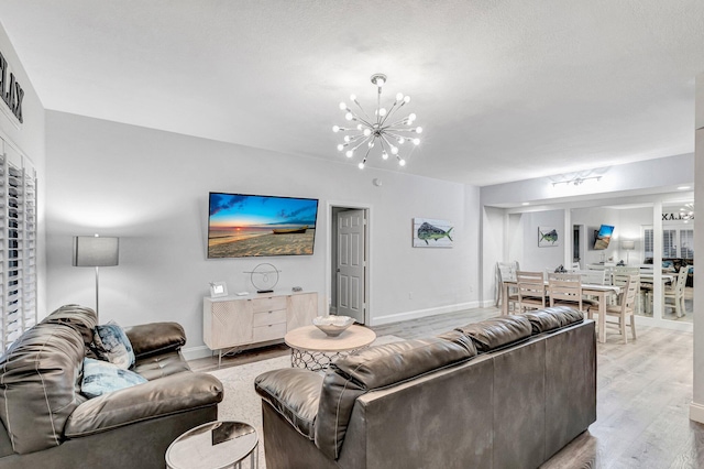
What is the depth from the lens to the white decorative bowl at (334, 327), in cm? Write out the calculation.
Edges: (312, 321), (355, 321)
Physical size parallel to the image plane ~ 39.9 cm
Apparent size = 355 - 312 = 43 px
Focal length ~ 350 px
Distance = focal length * physical size / apparent size = 350 * 39.9 / 43 = 324.8 cm
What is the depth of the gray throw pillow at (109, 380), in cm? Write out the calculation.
Edges: (82, 367), (147, 381)
Physical size parallel to the image plane ~ 36.0 cm
Apparent size = sqrt((147 - 82)**2 + (381 - 367)**2) = 66 px
Distance = focal length * physical size / apparent size = 350 * 36.0 / 66 = 190.9 cm
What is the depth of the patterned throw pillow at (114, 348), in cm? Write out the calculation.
Edges: (106, 323), (127, 369)
Physical size parallel to the image plane ~ 35.3 cm
Apparent size = sqrt((127 - 106)**2 + (369 - 323)**2) = 51 px
Distance = focal length * physical size / apparent size = 350 * 35.3 / 51 = 242.3 cm
